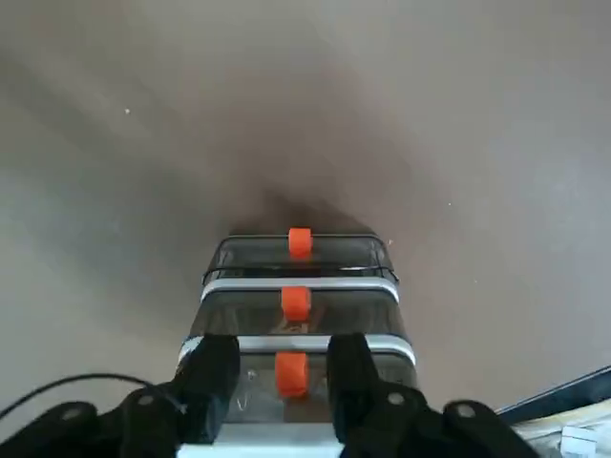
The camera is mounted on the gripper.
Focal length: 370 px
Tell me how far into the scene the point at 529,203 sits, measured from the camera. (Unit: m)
0.262 meters
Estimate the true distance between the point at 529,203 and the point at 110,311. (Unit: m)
0.356 meters
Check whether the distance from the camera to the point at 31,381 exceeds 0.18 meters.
Yes
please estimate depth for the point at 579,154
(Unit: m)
0.241 meters
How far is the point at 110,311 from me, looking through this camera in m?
0.332 meters
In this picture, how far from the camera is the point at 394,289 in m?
0.238 meters
